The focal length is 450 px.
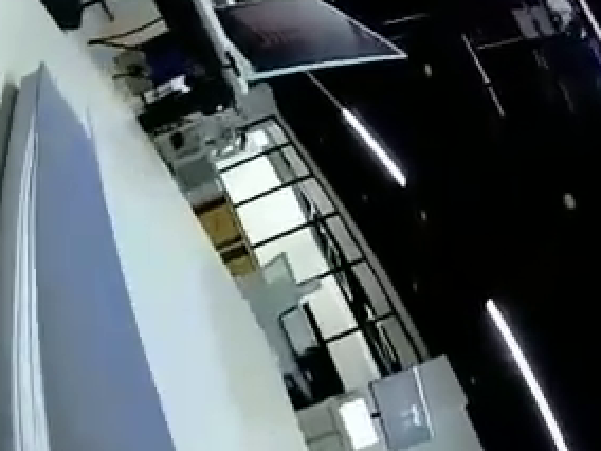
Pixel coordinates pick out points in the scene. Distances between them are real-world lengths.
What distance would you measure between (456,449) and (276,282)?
3435 mm

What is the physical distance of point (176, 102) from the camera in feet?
2.262

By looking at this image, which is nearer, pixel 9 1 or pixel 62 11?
pixel 9 1

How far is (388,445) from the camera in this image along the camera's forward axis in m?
2.903

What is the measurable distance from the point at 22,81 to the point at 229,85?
389 mm

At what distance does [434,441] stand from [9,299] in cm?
564.5

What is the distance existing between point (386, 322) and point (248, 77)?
517.4 centimetres

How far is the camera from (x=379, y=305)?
550.0 centimetres

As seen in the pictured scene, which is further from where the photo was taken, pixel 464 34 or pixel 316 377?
pixel 316 377

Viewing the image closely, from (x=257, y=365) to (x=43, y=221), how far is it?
2.185 feet

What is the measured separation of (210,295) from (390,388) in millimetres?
2705

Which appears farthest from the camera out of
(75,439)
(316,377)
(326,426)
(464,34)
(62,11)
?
(316,377)

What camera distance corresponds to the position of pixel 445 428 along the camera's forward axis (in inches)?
192.23

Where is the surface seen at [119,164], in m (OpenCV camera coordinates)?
(-0.159, -0.061, 0.379)

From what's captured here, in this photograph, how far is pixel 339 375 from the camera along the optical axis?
5.170 m

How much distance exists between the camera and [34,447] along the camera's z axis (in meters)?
0.076

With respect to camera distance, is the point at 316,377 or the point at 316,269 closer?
the point at 316,377

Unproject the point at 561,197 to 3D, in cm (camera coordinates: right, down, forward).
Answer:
(170.6, -27.6, 255.7)

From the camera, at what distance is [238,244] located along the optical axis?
5.908 m

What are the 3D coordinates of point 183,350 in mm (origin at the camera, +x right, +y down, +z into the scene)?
(-88, 93, 316)

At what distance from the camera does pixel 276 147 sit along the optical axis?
628.7 cm

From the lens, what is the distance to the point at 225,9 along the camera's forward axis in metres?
0.768

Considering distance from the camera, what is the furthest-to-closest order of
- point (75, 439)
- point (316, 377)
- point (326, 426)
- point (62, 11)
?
point (316, 377) → point (326, 426) → point (62, 11) → point (75, 439)
